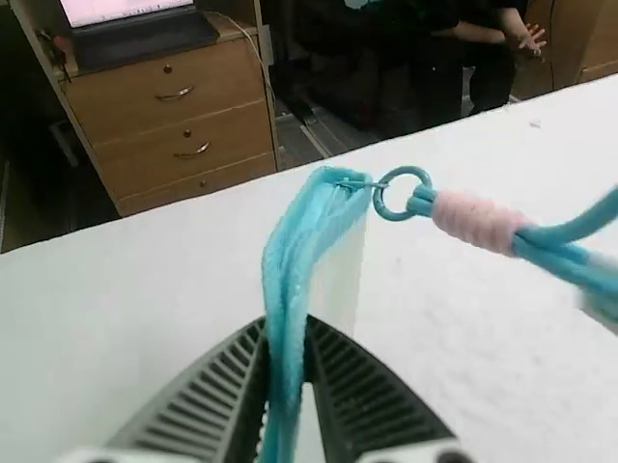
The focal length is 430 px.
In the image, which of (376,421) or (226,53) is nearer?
(376,421)

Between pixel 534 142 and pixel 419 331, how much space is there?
426mm

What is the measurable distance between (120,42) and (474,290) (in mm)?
1405

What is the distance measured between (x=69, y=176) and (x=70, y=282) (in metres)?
2.078

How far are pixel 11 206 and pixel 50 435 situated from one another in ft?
5.120

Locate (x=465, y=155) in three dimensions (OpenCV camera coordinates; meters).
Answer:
(0.248, -0.122, 0.692)

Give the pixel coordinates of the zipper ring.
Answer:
[396,192]

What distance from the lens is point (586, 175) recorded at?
62.5 centimetres

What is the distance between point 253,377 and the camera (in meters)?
0.107

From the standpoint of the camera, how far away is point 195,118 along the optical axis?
152.1 cm

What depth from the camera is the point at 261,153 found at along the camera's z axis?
171.3 cm

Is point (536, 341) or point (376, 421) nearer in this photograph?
point (376, 421)

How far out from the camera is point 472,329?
44.8 centimetres

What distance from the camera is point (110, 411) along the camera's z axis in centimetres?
42.4

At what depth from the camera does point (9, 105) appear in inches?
77.29

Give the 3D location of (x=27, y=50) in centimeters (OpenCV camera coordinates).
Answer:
(-118.8, -77.0, 183.7)

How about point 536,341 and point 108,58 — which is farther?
point 108,58

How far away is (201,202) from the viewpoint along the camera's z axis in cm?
66.5
